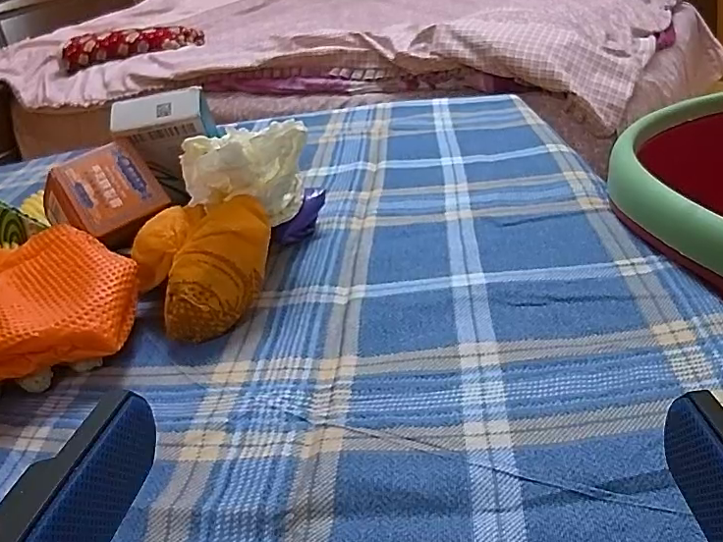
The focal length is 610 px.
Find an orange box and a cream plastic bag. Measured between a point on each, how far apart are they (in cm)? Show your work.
Orange box: pixel (103, 191), depth: about 25.6 cm
Cream plastic bag: pixel (245, 161), depth: about 23.3 cm
Gap in the image plane: about 7.8 cm
Depth gap = 25.6 - 23.3 = 2.3 cm
Distance = sqrt(gap in the image plane^2 + depth gap^2) = sqrt(7.8^2 + 2.3^2) = 8.1 cm
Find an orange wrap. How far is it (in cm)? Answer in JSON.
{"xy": [54, 298], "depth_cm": 20.0}
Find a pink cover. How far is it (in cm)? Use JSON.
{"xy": [583, 36], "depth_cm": 88.2}
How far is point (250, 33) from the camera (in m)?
1.63
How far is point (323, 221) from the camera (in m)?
0.30
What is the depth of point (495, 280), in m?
0.23
